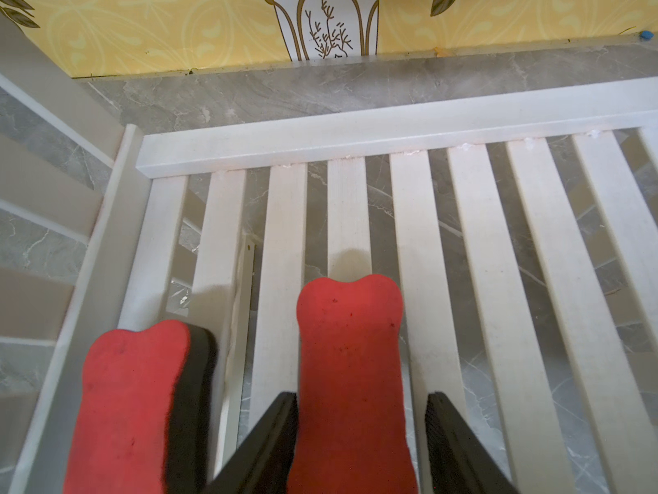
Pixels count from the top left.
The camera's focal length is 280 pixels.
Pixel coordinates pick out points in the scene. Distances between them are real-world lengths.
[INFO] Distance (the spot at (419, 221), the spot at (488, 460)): 3.4 inches
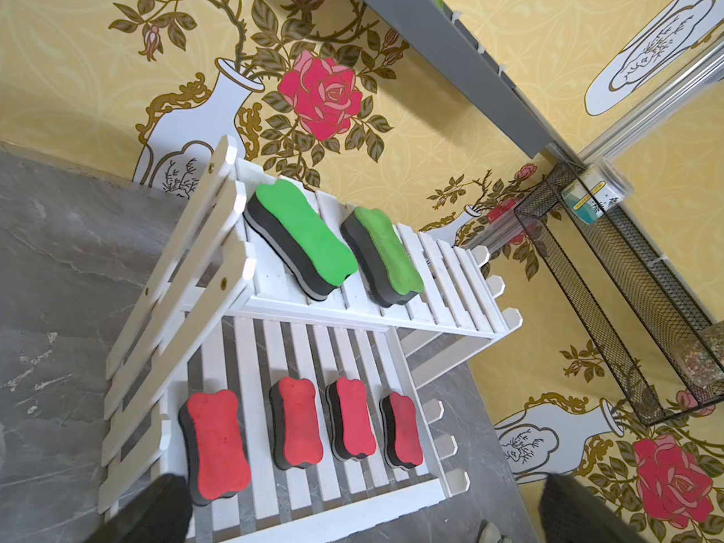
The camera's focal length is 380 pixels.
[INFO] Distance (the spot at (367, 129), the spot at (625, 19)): 16.5 inches
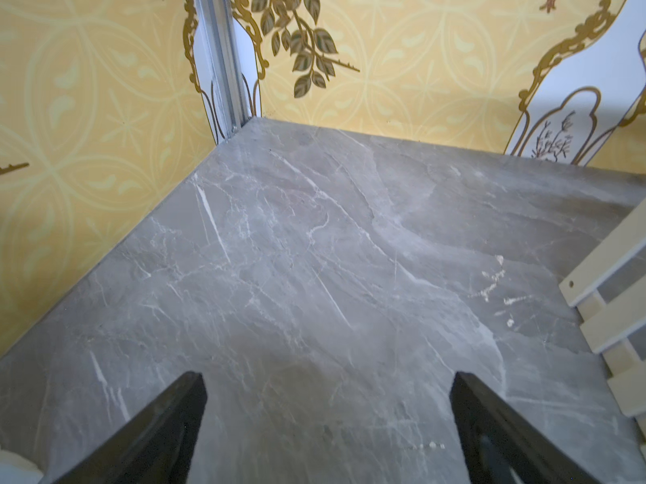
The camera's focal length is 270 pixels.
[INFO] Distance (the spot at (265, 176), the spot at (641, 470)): 15.3 inches
